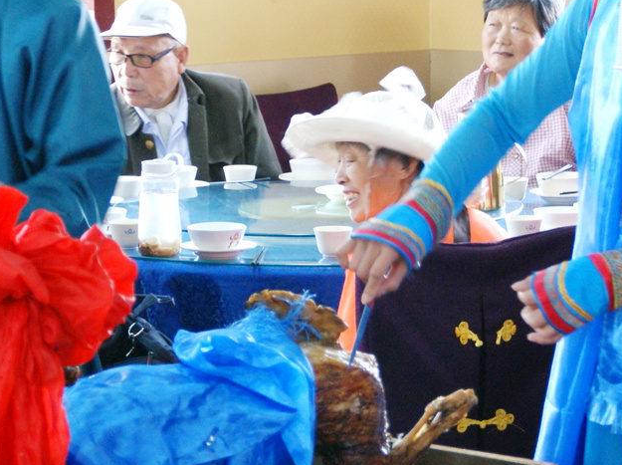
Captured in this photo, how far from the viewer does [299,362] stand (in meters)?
1.68

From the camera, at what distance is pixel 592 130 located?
193cm

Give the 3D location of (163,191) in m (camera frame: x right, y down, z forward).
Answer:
(-0.31, -0.09, 3.19)

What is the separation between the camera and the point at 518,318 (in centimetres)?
273

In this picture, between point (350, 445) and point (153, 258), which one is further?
point (153, 258)

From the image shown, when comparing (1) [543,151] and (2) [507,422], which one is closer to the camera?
(2) [507,422]

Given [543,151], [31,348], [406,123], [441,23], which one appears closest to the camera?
[31,348]

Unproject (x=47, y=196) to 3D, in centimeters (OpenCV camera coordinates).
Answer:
(-34, -5, 193)

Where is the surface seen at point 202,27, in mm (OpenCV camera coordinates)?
(-395, -748, 5501)

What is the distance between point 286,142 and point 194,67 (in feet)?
8.14

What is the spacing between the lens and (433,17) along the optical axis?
6.24 meters

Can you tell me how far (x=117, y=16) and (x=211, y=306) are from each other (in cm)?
148

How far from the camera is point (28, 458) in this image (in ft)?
4.77

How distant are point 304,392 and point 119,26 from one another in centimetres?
273

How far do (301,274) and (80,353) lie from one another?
155cm

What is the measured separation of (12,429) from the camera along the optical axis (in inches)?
57.5

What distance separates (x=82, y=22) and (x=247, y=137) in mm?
2506

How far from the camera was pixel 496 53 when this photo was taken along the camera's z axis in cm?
465

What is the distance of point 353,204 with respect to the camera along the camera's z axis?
287 cm

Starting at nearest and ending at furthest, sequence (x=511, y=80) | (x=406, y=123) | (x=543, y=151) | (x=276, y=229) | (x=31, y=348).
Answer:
(x=31, y=348) < (x=511, y=80) < (x=406, y=123) < (x=276, y=229) < (x=543, y=151)

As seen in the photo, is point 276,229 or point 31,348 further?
point 276,229

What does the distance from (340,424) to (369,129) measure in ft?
3.68

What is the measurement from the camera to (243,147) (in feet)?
14.8
